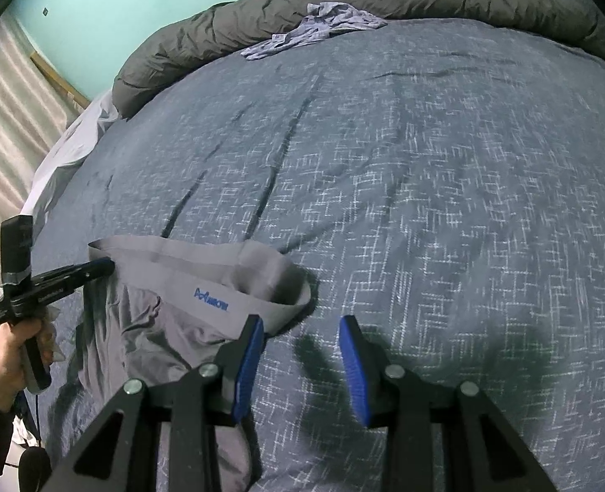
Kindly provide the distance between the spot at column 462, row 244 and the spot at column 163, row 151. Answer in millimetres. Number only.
443

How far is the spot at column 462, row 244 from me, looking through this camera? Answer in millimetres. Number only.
140

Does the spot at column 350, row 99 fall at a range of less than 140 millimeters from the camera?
Nope

